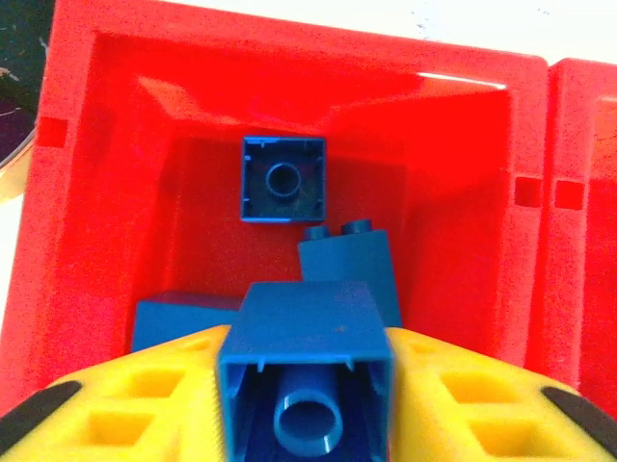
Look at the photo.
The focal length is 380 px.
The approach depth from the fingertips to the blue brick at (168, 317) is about 0.027 m.
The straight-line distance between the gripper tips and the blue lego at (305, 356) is 0.031 m.
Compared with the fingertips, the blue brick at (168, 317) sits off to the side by 0.049 m left.
